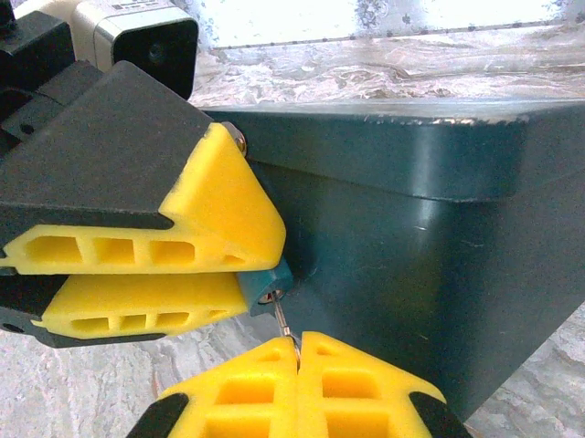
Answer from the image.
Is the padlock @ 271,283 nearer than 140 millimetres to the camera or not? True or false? true
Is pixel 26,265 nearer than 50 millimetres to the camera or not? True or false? false
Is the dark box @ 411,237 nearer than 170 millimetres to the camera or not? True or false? true
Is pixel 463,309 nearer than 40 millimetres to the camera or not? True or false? false
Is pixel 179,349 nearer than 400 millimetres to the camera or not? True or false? true
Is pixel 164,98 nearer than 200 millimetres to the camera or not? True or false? true
